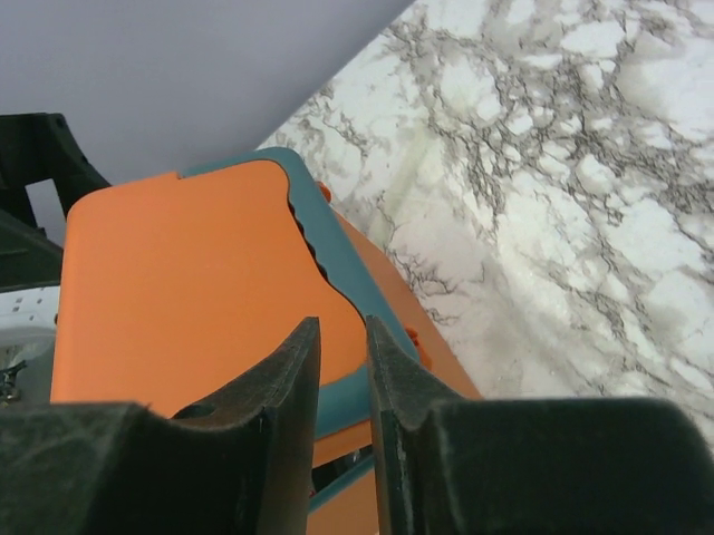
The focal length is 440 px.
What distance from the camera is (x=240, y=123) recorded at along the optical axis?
671mm

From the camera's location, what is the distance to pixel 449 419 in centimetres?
3.6

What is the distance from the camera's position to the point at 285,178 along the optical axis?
0.274m

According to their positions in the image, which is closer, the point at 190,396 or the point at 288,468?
the point at 288,468

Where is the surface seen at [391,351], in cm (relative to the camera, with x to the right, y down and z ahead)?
(0.8, 2.0, 10.8)

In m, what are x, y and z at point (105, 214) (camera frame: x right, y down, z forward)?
(-0.151, -0.033, 0.258)

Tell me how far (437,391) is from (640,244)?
281mm

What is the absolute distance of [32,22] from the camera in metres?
0.506

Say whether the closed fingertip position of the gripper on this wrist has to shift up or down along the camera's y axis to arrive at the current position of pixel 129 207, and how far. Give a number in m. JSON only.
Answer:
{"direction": "up", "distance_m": 0.057}

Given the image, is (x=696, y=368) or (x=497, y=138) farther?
(x=497, y=138)

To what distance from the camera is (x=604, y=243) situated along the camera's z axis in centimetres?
31.2

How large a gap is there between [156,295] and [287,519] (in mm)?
155

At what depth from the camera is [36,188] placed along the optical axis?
0.642m

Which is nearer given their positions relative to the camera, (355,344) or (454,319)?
(355,344)

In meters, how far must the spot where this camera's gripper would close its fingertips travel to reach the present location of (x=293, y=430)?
0.054

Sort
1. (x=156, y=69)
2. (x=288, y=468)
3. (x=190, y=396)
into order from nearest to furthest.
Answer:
(x=288, y=468) → (x=190, y=396) → (x=156, y=69)

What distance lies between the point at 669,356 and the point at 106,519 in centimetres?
31.1

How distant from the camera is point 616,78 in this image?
0.360m

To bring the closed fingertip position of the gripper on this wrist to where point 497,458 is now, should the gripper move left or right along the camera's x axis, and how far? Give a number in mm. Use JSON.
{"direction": "right", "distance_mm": 16}

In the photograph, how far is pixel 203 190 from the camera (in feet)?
0.885

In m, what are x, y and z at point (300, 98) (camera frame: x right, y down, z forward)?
(-0.092, -0.264, 0.673)

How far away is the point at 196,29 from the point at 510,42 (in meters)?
0.393

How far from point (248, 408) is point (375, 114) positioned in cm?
49.7

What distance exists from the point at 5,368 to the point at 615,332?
3.287 ft

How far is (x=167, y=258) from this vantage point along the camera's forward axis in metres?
0.231

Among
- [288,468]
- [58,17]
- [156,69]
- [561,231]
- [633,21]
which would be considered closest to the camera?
[288,468]

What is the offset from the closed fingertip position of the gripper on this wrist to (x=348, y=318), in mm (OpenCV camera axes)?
(1, 2, 50)
